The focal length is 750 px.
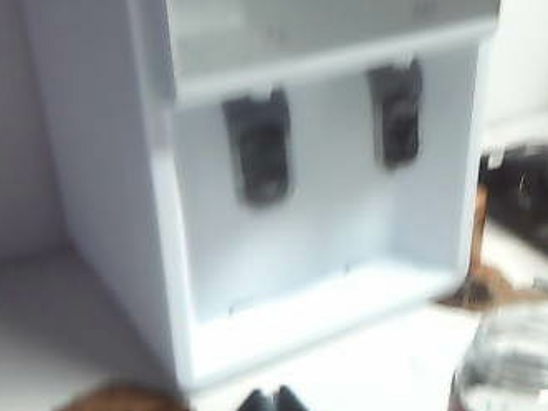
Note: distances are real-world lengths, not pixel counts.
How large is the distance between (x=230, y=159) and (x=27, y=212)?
0.889ft

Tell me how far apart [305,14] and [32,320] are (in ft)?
1.046

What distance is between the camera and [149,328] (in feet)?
1.606

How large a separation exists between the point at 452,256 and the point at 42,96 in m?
0.340

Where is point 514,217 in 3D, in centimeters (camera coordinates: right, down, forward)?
(20.6, 1.1, 64.9)

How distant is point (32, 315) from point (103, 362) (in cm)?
8.7

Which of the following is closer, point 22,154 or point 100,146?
point 100,146

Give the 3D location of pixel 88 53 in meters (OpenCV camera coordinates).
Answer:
(-0.110, -0.090, 0.447)

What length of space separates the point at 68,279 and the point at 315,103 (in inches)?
10.39

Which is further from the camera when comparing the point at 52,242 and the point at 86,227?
the point at 52,242

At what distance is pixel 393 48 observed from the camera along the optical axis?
430 millimetres

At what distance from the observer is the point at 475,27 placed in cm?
45.5

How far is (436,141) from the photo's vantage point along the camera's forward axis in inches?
20.57

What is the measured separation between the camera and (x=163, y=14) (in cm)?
35.6

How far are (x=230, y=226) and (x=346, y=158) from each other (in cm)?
9.4

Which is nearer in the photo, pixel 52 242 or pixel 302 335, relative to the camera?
pixel 302 335

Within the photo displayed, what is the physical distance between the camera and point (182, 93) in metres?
0.373

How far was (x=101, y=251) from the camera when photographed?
0.555 m

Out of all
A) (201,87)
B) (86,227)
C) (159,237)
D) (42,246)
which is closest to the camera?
(201,87)

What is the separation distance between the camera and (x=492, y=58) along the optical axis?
828 mm

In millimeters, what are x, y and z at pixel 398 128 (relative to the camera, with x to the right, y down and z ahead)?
(78, -48, 474)

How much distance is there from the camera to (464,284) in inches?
22.84

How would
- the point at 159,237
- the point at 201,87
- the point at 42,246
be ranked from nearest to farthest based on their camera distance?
the point at 201,87 < the point at 159,237 < the point at 42,246
